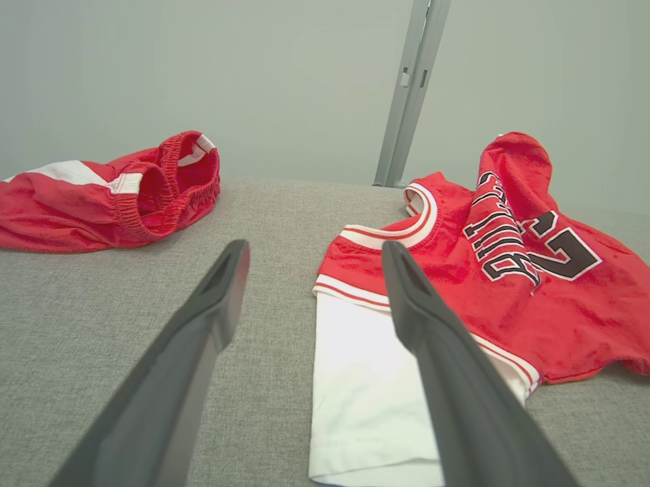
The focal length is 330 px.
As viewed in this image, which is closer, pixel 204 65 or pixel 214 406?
pixel 214 406

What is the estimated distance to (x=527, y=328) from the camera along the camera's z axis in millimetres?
259

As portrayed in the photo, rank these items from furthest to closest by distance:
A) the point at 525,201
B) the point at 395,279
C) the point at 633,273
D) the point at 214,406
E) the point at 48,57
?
the point at 48,57, the point at 525,201, the point at 633,273, the point at 214,406, the point at 395,279

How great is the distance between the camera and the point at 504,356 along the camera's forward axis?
219 mm

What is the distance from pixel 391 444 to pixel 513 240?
0.203 m

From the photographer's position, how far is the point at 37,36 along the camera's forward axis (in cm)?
56.7

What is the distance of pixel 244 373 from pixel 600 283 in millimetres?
309

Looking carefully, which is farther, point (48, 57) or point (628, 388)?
point (48, 57)

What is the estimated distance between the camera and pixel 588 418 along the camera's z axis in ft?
0.702

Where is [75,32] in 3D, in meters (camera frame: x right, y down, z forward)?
(-0.477, -0.407, 0.573)

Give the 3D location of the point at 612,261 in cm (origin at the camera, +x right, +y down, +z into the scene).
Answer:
(25.2, 1.6, 29.6)

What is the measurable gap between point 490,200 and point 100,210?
0.355 metres

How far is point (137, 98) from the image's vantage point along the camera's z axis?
2.147ft

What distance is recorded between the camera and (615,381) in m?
0.239

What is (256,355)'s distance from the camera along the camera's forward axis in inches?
8.41

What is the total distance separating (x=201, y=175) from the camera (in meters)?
0.356

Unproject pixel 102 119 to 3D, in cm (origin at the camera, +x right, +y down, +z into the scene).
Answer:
(-48.0, -26.9, 66.7)

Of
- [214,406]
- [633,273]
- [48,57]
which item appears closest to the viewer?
[214,406]

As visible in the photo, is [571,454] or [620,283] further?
[620,283]

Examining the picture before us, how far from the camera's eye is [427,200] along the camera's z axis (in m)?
0.354

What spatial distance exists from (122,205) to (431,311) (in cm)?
25.4

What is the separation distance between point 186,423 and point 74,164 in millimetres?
332

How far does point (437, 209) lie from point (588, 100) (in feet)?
2.308
